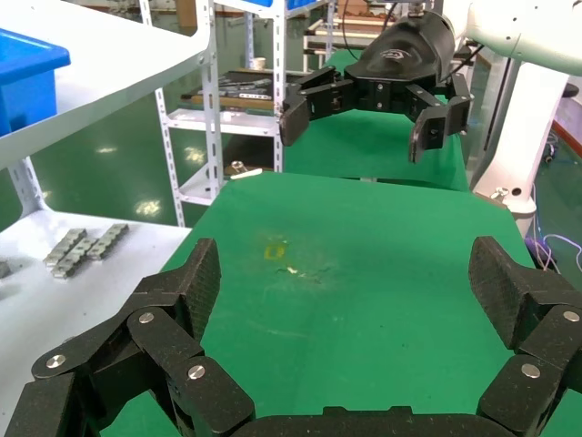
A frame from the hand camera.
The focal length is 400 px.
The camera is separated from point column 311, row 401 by 0.431 m.
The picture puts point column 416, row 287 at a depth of 0.591 m.
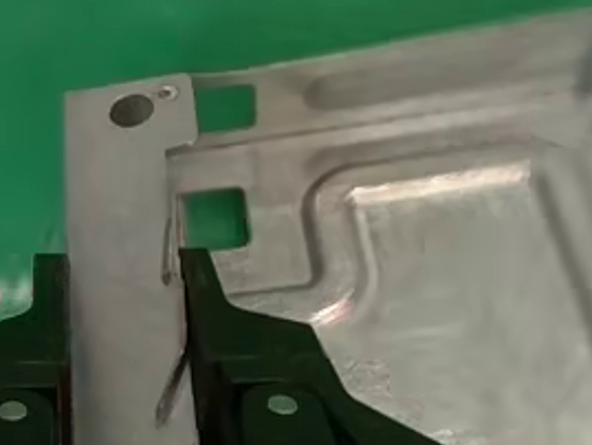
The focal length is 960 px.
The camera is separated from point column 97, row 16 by 0.207 m.
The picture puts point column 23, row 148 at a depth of 0.195 m.
